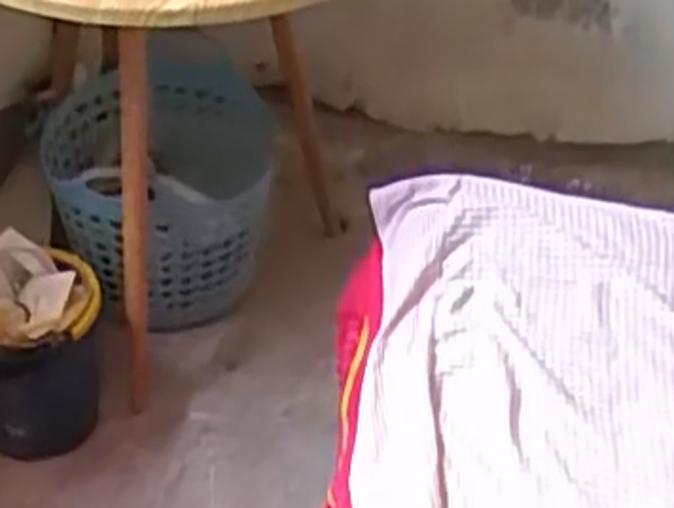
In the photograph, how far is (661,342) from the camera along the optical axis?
1289mm

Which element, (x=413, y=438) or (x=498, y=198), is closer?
(x=413, y=438)

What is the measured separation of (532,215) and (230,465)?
1.884 feet

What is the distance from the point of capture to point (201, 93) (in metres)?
1.747

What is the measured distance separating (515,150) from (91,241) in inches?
33.85

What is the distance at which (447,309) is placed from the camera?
4.267 feet

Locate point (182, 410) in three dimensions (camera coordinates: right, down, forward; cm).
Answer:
(-23.0, 23.3, 171.8)

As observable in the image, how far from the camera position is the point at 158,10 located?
4.147 feet

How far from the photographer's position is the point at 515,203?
1.416 meters

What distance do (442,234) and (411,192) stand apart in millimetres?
93

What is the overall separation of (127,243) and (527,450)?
75.8 cm

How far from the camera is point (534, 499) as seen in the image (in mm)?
1148

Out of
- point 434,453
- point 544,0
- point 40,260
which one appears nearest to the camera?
point 434,453

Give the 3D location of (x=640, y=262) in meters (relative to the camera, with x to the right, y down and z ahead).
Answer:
(0.350, 0.010, 1.351)

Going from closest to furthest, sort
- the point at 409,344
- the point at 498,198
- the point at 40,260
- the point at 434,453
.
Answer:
the point at 434,453, the point at 409,344, the point at 498,198, the point at 40,260

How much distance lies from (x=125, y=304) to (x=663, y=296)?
2.665 ft

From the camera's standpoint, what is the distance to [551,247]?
4.456ft

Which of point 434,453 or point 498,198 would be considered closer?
point 434,453

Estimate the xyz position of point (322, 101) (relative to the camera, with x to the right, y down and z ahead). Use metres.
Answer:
(-0.027, -0.278, 2.143)

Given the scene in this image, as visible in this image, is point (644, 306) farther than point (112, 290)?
No

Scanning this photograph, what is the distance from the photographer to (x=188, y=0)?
124.5 cm

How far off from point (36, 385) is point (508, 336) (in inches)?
26.45

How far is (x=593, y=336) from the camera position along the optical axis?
128.9cm
